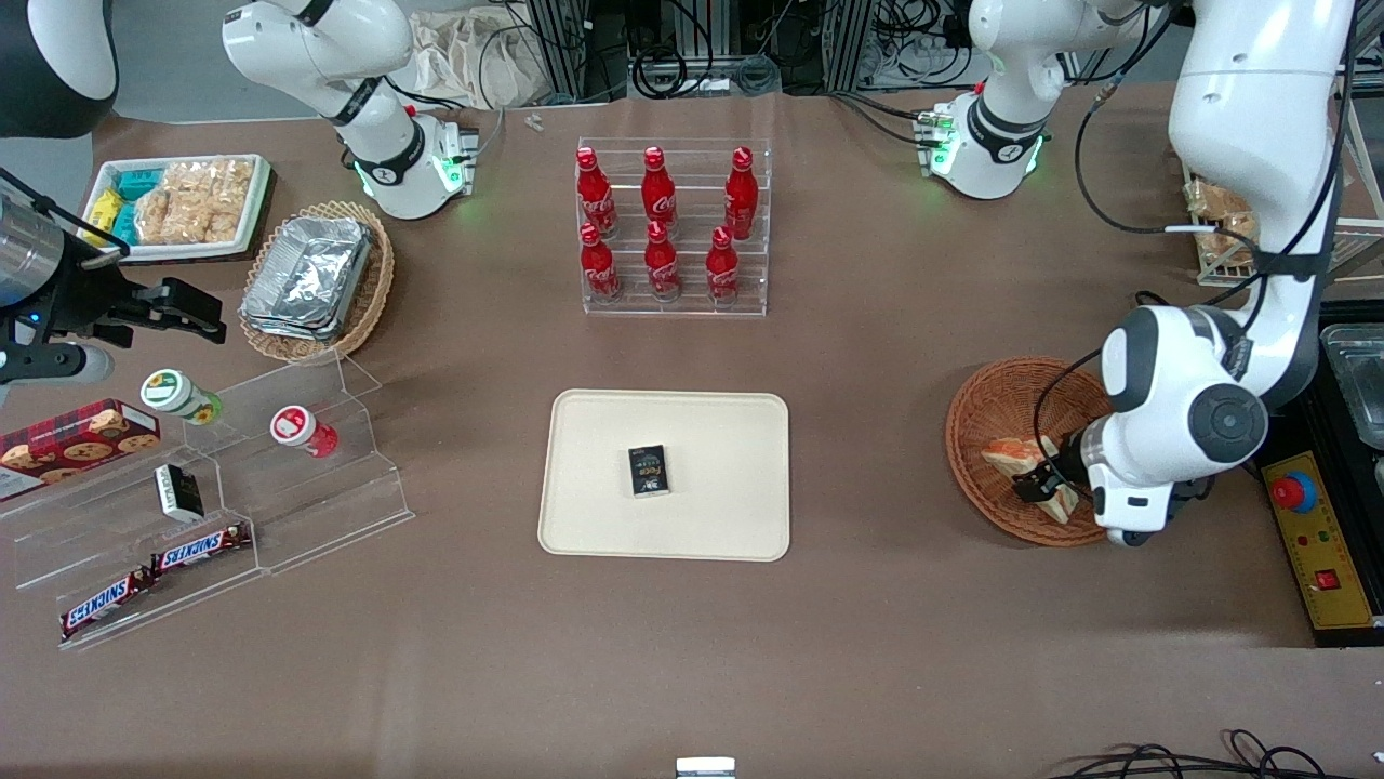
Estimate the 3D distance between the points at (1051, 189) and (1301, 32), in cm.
70.3
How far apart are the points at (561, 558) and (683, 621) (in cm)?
20.1
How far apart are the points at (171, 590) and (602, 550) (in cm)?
64.0
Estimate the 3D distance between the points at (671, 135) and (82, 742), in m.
1.301
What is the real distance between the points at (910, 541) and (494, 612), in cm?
61.0
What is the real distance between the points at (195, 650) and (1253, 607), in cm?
148.6
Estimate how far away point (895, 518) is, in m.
1.049
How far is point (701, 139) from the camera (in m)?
1.341
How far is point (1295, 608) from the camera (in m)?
0.975
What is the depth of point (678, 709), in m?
0.964
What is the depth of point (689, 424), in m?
1.113
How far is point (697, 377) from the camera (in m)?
1.149
